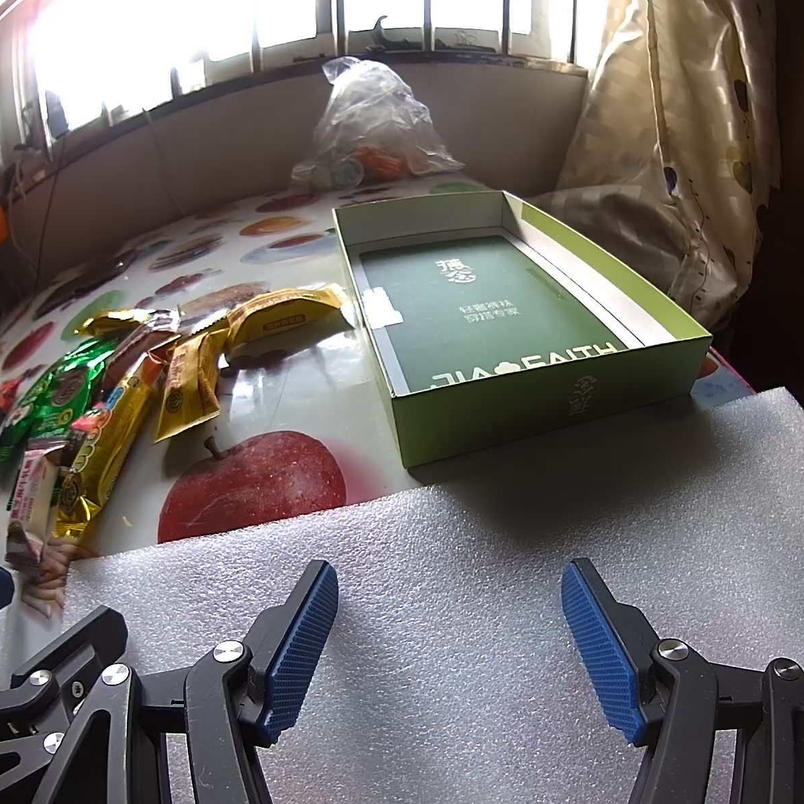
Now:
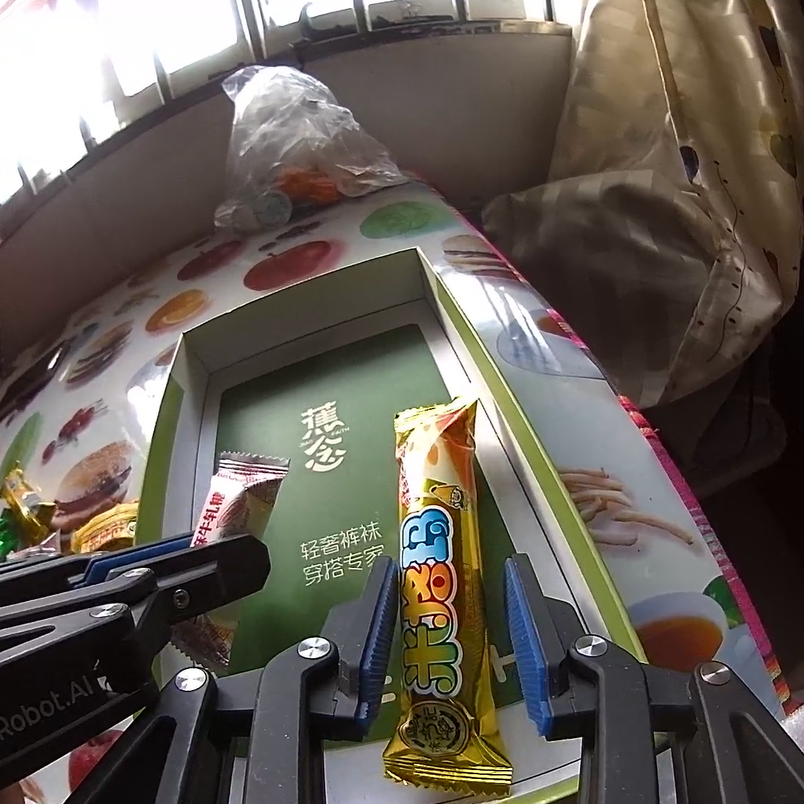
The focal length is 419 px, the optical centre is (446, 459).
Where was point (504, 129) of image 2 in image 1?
[525, 146]
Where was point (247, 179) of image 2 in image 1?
[330, 145]
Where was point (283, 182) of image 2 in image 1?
[361, 153]
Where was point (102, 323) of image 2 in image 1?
[176, 239]
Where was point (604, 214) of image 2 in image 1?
[601, 215]
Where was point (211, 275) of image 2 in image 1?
[296, 209]
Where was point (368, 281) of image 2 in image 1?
[468, 206]
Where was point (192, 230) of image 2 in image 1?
[257, 186]
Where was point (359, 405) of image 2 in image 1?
[475, 262]
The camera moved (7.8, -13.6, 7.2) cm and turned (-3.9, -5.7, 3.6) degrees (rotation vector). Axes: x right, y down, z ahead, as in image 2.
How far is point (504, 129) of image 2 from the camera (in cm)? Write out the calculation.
Match in image 1: (525, 146)
Lens distortion: too large to triangulate
Depth ≈ 46.5 cm
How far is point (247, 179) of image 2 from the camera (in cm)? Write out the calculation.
Match in image 1: (330, 145)
Lens distortion: too large to triangulate
Depth ≈ 34.6 cm
